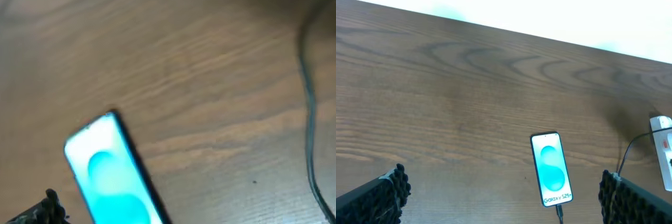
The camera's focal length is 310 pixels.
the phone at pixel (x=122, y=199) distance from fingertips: 23.3 centimeters
